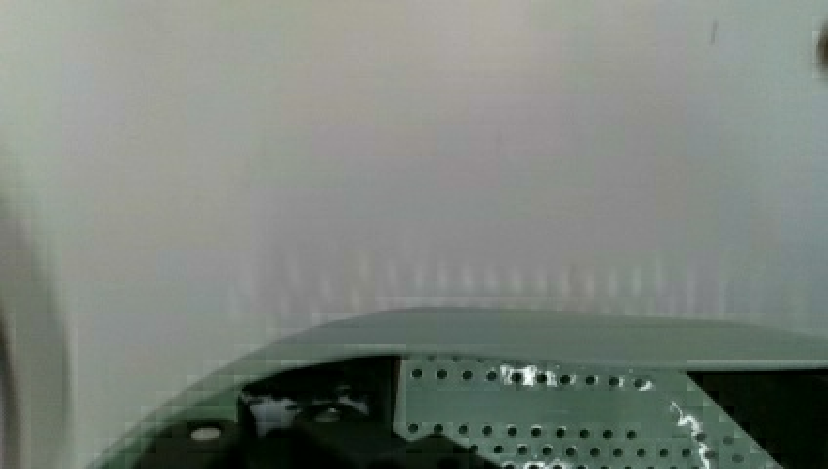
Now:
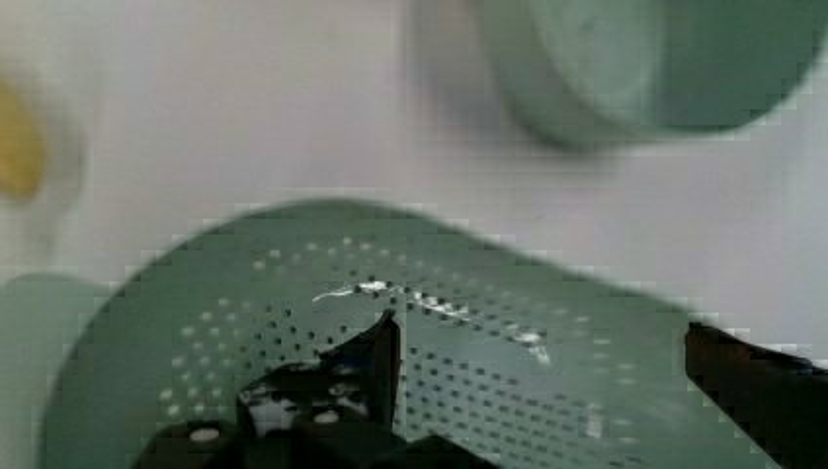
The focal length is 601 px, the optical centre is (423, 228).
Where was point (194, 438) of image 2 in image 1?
on the gripper
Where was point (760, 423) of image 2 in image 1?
on the gripper
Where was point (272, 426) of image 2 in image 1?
on the gripper
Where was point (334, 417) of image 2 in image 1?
on the gripper
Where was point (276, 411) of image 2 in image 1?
on the gripper
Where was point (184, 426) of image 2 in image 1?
on the gripper
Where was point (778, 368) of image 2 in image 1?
on the gripper
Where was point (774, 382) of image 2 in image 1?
on the gripper
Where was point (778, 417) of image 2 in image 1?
on the gripper
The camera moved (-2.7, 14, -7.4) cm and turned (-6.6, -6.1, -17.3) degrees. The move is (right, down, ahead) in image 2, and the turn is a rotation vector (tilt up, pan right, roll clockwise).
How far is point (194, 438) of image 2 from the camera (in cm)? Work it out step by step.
In image 1: it moves with the camera, so can't triangulate
Estimated depth ~ 9.2 cm
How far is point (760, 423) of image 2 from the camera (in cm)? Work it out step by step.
In image 1: it moves with the camera, so can't triangulate
Estimated depth ~ 13.9 cm
